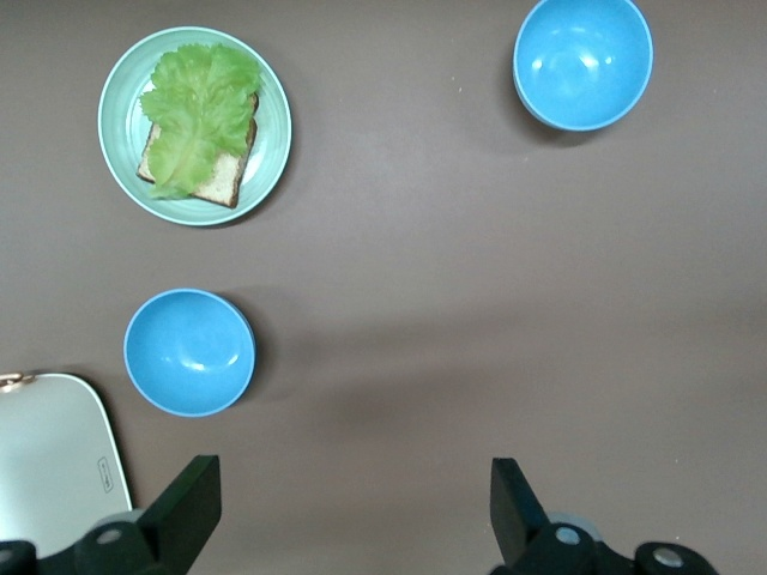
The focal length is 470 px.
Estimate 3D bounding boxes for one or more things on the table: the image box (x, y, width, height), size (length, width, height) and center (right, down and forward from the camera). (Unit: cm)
1. light green plate: [98, 26, 193, 200]; [19.6, 19.5, 2.4]; [-19.5, -16.5, 48.9] cm
2. blue bowl: [123, 289, 133, 128]; [13.2, 12.2, 4.9]; [-20.3, 6.7, 50.1] cm

